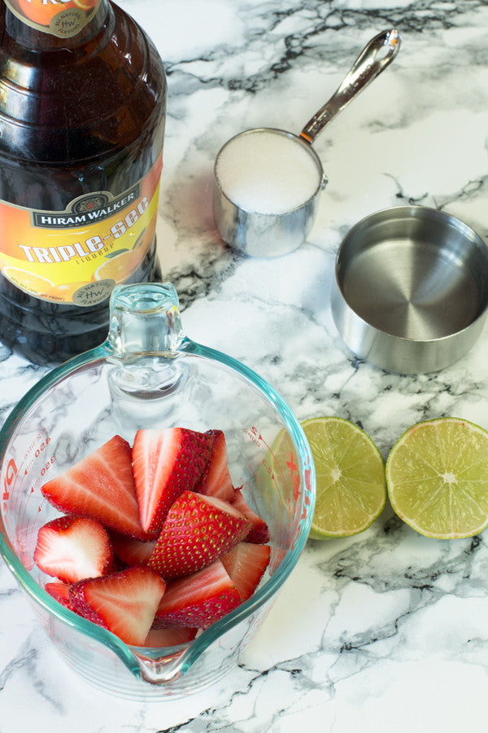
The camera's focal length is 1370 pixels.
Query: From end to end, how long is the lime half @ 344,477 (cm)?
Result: 5.4
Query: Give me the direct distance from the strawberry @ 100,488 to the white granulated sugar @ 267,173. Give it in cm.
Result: 19.9
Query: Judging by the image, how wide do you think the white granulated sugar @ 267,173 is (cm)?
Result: 5.3
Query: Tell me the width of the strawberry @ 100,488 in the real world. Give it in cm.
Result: 3.4
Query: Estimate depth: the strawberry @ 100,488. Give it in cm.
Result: 58.4
